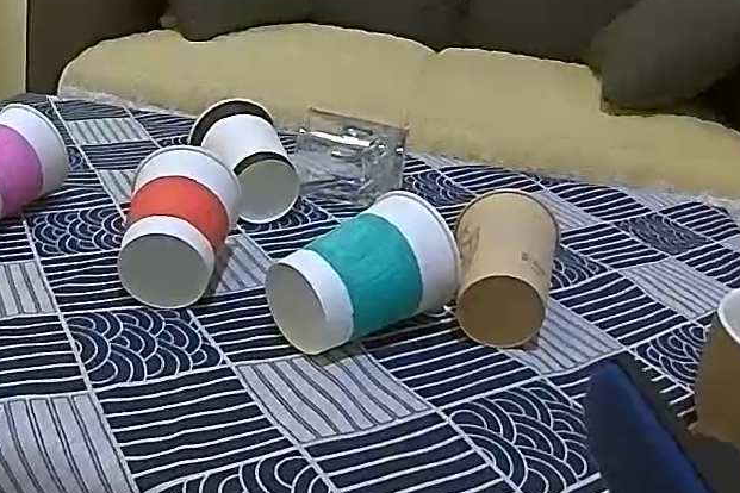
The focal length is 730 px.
Prompt: Is a finger opening of 9cm too small for the teal-banded cup near (x=383, y=269)? Write 1 for yes and 0 for no.
Response: 0

Prompt: From the camera's view, to reach the teal-banded cup near (x=383, y=269), which way must the brown cup near (x=508, y=231) travel horizontally?
Response: left

